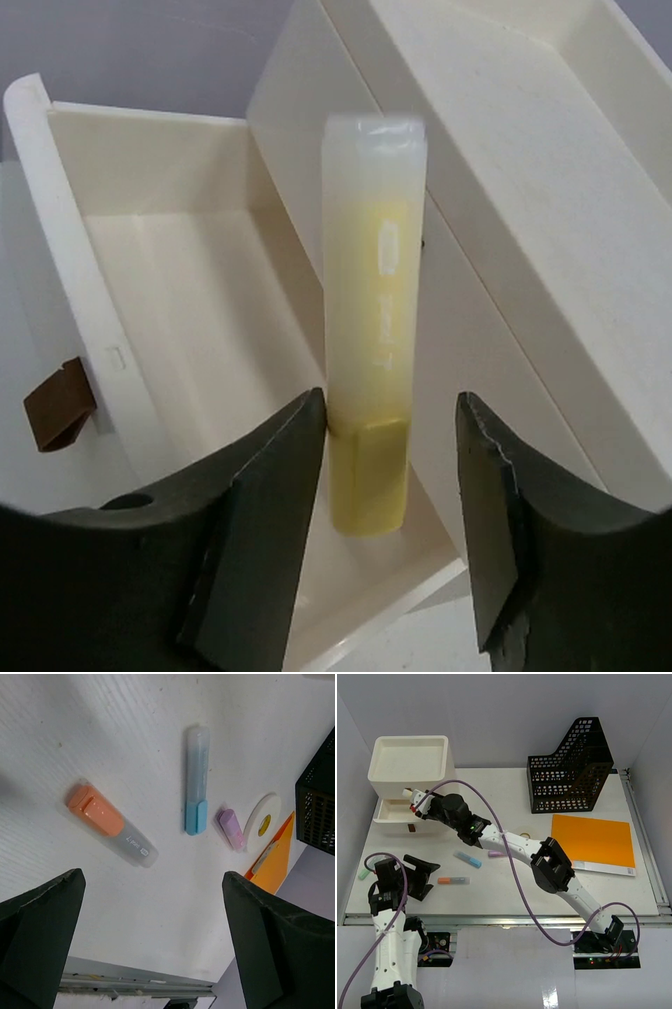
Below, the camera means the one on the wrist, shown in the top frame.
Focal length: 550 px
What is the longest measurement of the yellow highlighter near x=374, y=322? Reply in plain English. A ruler laid along the yellow highlighter near x=374, y=322 would read about 10.9 centimeters.
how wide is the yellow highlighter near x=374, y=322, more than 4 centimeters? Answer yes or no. no
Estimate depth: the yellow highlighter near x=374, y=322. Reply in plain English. The depth of the yellow highlighter near x=374, y=322 is 13.4 centimeters.
